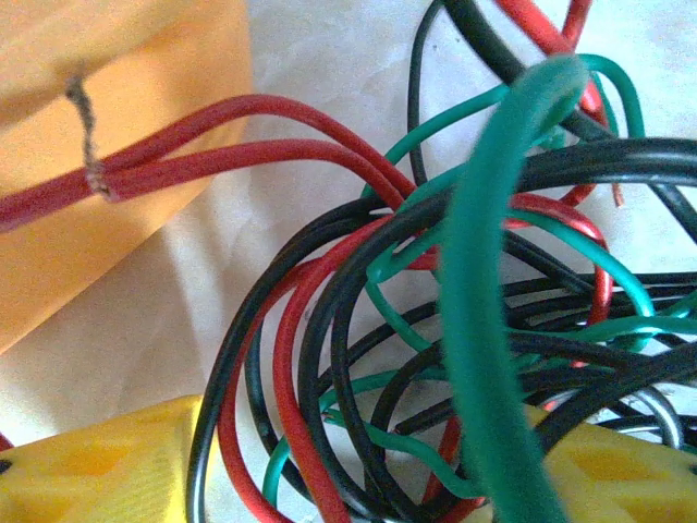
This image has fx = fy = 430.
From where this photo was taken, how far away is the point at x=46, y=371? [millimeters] 97 mm.
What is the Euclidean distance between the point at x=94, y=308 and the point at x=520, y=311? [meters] 0.102 m.
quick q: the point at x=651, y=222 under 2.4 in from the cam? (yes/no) No.
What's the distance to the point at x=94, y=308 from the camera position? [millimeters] 102 mm.
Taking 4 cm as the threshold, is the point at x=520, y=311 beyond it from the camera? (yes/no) Yes.
